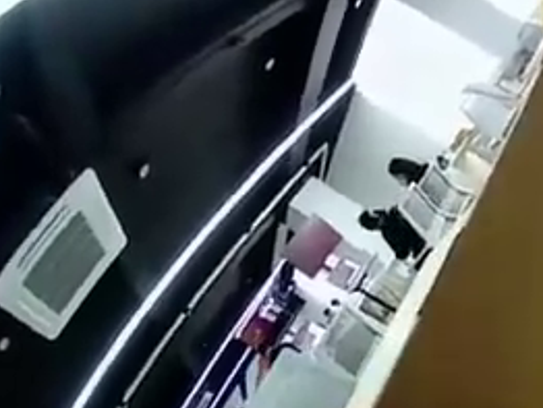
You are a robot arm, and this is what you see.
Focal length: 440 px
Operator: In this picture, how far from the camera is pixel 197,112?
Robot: 3619mm
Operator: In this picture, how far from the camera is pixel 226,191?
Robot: 4866mm
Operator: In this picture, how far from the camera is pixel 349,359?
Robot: 2604mm
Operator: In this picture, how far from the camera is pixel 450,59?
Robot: 4686mm
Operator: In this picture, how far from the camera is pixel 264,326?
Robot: 3697mm
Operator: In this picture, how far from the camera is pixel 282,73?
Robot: 4579mm
